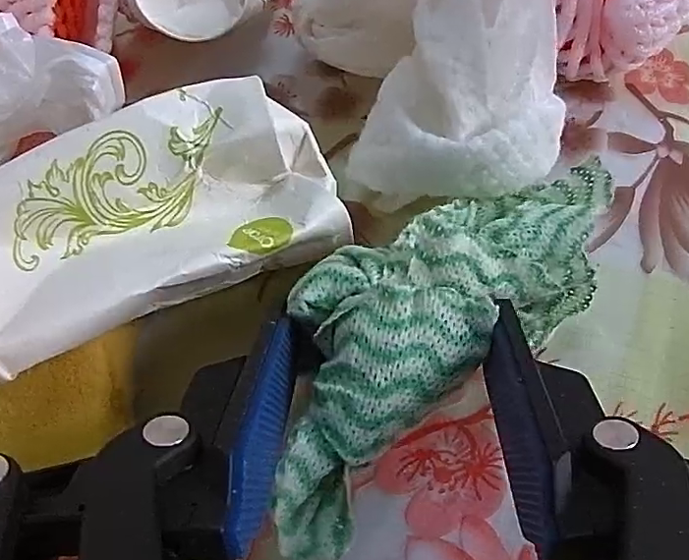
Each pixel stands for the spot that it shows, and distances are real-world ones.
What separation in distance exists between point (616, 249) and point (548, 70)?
2.12 inches

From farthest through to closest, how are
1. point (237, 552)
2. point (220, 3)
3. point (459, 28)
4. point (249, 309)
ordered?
point (220, 3)
point (249, 309)
point (459, 28)
point (237, 552)

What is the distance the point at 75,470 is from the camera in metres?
0.082

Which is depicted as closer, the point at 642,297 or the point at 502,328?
the point at 502,328

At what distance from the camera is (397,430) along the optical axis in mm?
117

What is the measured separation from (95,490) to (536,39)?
12.7 cm

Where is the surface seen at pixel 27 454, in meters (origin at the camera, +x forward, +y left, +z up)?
(0.120, 0.071, -0.042)

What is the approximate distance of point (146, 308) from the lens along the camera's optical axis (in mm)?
125

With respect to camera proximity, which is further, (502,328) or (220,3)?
(220,3)

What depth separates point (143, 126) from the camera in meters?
0.129

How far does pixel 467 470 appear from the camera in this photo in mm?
135

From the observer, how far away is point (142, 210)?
13.3cm

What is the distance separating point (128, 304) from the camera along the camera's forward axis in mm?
119

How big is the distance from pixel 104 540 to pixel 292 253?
83 millimetres

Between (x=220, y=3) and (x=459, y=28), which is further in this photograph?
(x=220, y=3)

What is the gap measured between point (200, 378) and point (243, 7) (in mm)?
139

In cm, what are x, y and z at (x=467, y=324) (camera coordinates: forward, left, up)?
(11.7, -2.4, -0.9)

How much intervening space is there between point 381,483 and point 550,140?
0.089 metres

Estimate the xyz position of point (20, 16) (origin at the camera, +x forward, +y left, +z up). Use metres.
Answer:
(0.168, 0.111, 0.082)

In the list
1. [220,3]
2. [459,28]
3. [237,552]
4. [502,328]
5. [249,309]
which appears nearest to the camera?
[237,552]

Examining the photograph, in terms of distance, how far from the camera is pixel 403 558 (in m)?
0.128

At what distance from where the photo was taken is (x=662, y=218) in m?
0.154

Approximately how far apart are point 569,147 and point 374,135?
65 mm
